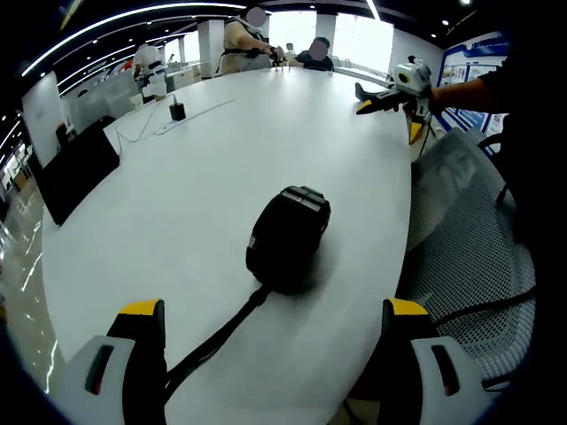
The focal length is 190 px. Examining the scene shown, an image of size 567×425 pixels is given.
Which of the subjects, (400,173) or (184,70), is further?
(184,70)

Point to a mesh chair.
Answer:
(460, 239)

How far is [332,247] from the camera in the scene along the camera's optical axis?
218mm

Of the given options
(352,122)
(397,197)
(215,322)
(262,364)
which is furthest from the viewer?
(352,122)

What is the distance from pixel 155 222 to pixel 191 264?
96 mm

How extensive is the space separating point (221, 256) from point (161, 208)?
13.1 cm

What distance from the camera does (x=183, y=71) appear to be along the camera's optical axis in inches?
97.12

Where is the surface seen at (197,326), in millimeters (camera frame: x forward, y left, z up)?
(150, 82, -112)

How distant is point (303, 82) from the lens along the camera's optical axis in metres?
0.844

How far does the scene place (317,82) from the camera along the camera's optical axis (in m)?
0.892

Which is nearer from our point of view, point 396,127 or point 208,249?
point 208,249

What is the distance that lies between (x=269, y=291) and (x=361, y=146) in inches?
14.53

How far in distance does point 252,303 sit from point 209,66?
5.882m

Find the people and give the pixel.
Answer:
(244,44)

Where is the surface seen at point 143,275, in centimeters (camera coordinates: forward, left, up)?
(17.6, 16.5, -7.5)

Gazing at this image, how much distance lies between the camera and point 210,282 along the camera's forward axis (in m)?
0.182

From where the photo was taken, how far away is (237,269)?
0.195 m

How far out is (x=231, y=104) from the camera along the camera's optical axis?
53.5 cm

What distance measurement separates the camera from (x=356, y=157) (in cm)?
34.9
